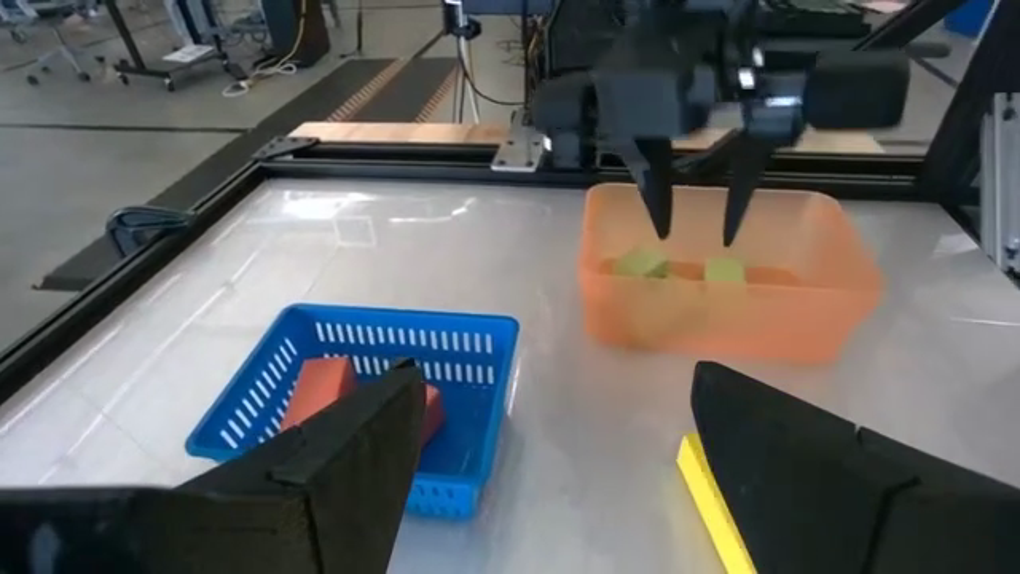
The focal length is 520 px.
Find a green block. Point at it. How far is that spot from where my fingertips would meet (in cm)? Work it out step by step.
Where the fingertips would meet: pixel (562, 382), depth: about 11.0 cm
Green block: pixel (643, 263), depth: about 39.1 cm
Ahead = object depth - fingertip depth = 39.1 - 11.0 = 28.1 cm
Right of the fingertips: about 8.7 cm
Down from the fingertips: about -4.0 cm
Distance = sqrt(ahead^2 + right^2 + down^2) = sqrt(28.1^2 + 8.7^2 + (-4.0)^2) = 29.7 cm
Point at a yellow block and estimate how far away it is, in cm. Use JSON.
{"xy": [692, 461], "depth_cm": 27.1}
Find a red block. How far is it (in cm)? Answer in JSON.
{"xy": [437, 423], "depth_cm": 30.9}
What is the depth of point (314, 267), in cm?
46.3
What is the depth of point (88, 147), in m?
2.948
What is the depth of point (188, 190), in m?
2.492
